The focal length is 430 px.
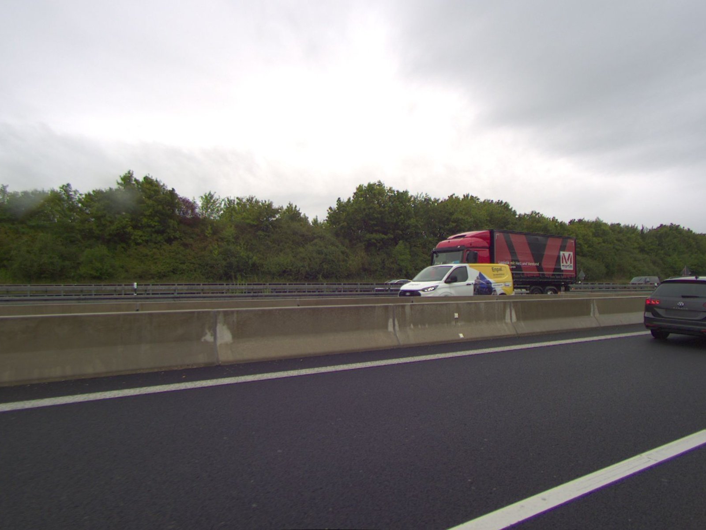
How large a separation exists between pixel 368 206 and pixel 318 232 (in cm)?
764

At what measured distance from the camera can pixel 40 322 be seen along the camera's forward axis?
17.8 ft

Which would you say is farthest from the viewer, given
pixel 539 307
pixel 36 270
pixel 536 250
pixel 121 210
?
pixel 121 210

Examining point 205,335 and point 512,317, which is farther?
point 512,317

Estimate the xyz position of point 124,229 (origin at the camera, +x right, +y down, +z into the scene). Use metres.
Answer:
(-24.83, -3.66, 46.02)

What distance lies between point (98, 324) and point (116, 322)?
0.22m

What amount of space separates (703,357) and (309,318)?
7.10m

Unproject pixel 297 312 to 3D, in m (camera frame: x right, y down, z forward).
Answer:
(-0.96, 0.78, 7.43)

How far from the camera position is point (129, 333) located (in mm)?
5961

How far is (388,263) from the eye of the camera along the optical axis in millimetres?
56645

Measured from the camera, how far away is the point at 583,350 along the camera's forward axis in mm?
8345

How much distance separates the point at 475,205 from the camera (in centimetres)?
7135

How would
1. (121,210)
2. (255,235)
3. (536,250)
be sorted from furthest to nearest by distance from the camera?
(255,235)
(121,210)
(536,250)

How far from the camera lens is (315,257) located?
2001 inches

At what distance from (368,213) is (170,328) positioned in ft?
175

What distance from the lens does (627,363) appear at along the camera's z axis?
722 centimetres

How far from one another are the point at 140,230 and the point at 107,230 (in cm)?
317

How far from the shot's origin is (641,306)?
9499 mm

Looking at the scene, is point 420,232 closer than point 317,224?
No

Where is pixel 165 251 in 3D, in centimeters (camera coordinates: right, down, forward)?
(-2005, -136, 4541)

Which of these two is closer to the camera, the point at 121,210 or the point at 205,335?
the point at 205,335

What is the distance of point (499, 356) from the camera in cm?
753

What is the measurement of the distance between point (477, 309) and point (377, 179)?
54.6 meters
